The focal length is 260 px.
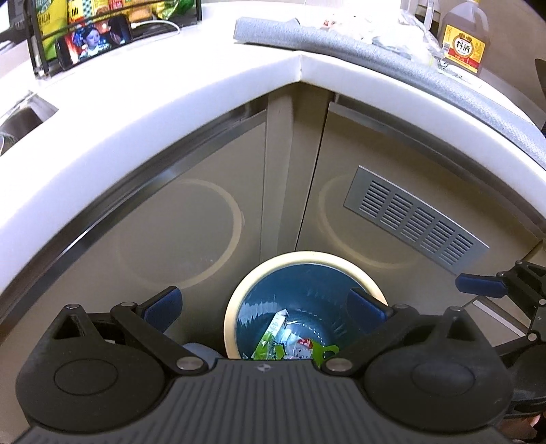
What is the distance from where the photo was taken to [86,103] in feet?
0.519

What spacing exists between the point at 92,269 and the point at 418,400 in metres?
0.219

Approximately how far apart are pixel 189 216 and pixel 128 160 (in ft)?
0.375

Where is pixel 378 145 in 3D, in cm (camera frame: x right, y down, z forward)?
(14.1, -10.5, 28.5)

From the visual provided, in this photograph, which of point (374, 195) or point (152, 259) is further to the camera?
point (374, 195)

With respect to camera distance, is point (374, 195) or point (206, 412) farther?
point (374, 195)

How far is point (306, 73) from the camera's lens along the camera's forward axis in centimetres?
25.6

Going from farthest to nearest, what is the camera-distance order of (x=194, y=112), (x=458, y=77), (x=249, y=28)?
(x=458, y=77), (x=249, y=28), (x=194, y=112)

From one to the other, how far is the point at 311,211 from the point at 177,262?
0.257 meters

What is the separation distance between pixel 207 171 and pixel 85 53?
39.8 cm

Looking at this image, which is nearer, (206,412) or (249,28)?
(206,412)

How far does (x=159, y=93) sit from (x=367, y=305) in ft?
0.629

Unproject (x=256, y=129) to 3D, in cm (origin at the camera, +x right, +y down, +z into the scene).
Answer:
(-1.1, -11.3, 27.5)

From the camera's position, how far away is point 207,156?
23.0 centimetres

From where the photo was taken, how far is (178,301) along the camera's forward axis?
0.130 meters

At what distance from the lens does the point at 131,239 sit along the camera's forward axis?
7.76 inches

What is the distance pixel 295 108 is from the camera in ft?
1.056

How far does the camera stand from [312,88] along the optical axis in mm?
288

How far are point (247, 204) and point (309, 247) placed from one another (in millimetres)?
217

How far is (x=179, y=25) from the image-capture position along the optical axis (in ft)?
1.431

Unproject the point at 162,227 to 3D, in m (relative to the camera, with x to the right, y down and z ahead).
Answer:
(-0.098, -0.001, 0.226)

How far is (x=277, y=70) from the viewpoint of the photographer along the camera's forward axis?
0.750 ft

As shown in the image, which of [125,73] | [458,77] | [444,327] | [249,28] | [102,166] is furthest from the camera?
[458,77]
